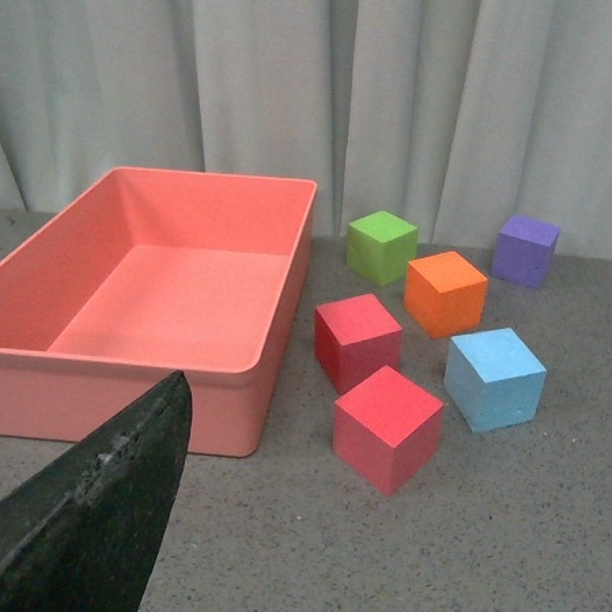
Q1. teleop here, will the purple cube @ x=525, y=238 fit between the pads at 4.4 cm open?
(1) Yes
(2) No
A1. 2

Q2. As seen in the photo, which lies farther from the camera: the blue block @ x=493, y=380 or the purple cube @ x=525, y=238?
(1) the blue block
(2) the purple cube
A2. 2

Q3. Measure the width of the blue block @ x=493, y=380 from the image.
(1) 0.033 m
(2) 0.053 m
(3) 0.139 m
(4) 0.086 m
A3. 4

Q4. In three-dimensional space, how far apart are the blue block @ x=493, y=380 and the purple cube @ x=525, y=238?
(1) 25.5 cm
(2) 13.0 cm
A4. 1

